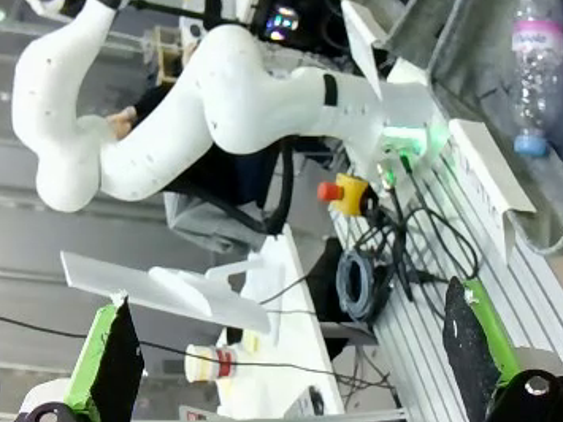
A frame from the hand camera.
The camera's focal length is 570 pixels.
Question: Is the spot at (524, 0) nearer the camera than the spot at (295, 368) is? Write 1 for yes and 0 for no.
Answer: 1

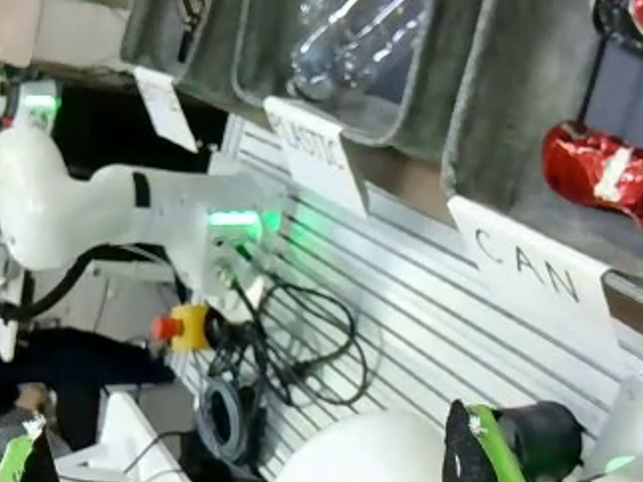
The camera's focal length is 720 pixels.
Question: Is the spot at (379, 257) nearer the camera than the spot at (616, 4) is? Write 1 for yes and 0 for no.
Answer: 0

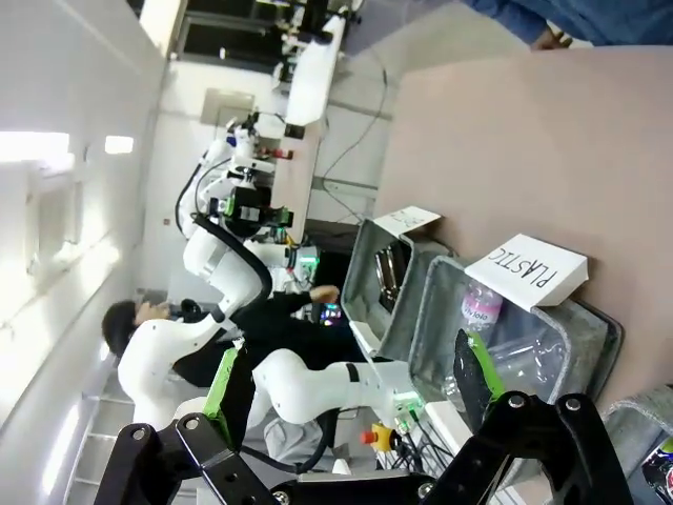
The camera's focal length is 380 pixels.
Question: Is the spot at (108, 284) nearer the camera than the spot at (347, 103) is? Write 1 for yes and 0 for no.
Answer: 0

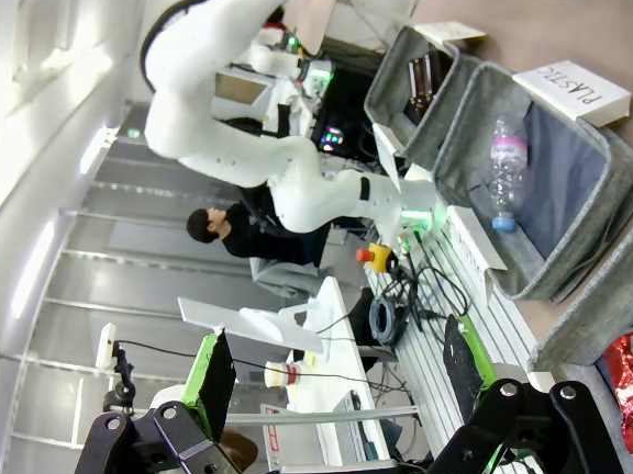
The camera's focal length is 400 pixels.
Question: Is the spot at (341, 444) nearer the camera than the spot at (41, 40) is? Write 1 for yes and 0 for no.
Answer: 1

